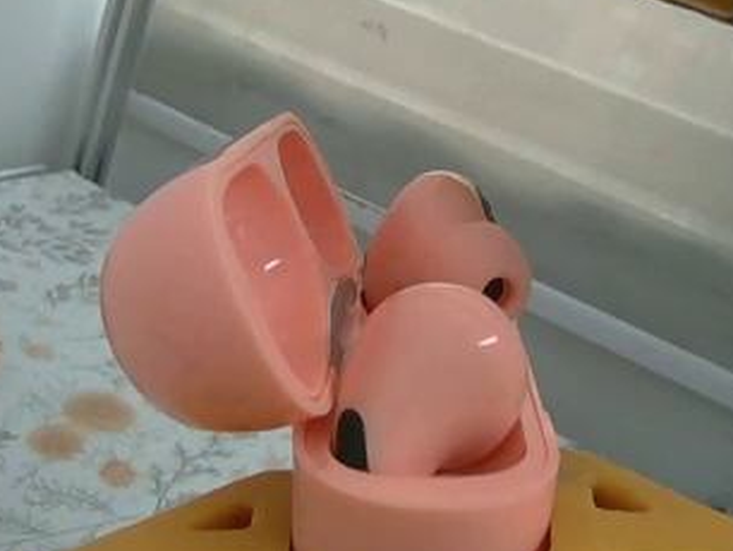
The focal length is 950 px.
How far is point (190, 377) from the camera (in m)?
0.068
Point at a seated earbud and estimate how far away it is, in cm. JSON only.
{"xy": [434, 379], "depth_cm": 7.2}
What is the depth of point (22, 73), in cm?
85.0
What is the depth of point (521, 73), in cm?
81.1
